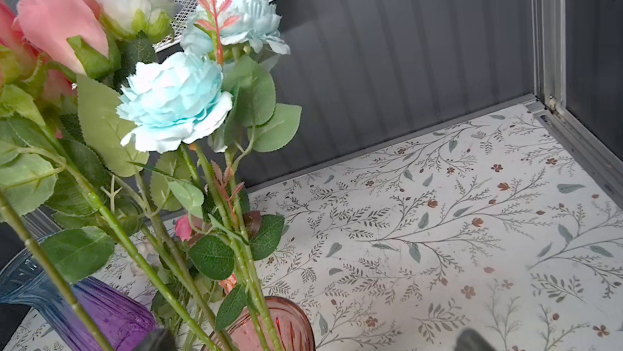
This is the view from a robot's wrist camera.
> Does hugging the right side of the frame give more or less clearance from the pink rose seen at (58, 11) than hugging the left side?
more
> Is the pink rose seen at (58, 11) lost if only the right half of the frame is kept?
yes
